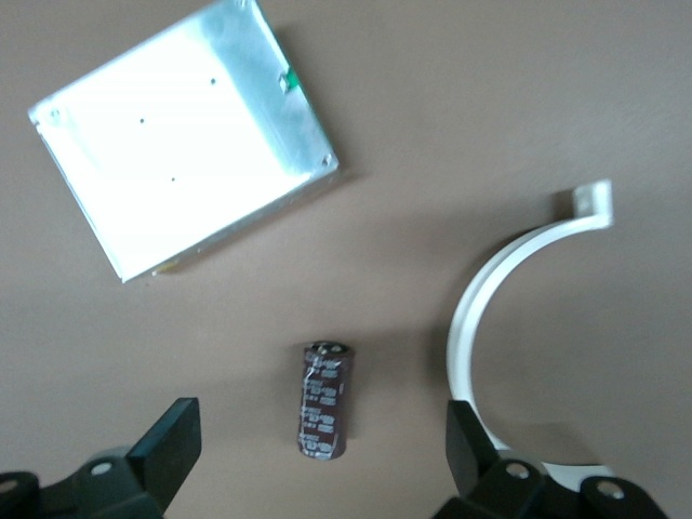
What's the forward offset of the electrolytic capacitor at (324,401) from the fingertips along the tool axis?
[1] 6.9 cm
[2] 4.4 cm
1
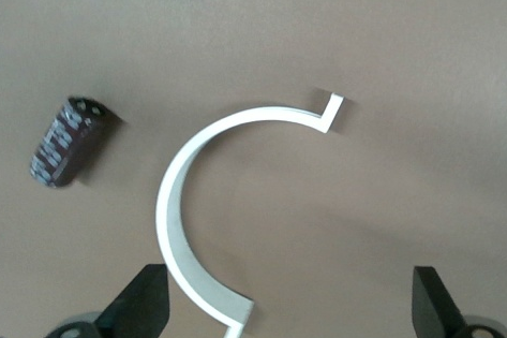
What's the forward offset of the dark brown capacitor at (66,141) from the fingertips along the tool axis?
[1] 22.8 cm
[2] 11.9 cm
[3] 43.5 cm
2
